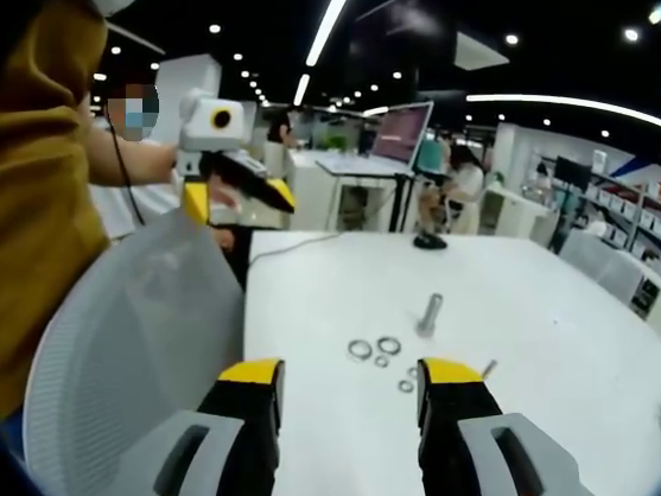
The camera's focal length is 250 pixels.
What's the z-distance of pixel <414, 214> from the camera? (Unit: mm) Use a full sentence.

The camera is separated from pixel <414, 214> by 2373 mm.

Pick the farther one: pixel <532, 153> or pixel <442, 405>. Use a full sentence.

Of pixel <532, 153> and pixel <442, 405>, the more remote from the camera is pixel <532, 153>.

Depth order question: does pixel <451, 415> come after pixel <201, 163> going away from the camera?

No.

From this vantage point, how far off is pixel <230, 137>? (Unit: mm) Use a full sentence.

Relative to the camera, pixel <230, 137> sits at a depth of 255 mm.

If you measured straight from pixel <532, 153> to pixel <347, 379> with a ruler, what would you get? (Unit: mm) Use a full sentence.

The vector from pixel <532, 153> to pixel <347, 379> has a length of 4679 mm.

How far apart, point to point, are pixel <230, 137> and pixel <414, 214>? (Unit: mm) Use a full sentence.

Measured point to point, pixel <230, 137> and pixel <414, 214> are 2329 mm apart.

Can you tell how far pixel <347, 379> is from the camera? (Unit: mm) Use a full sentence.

Seen from the camera, pixel <347, 379> lies at a depth of 265 mm.

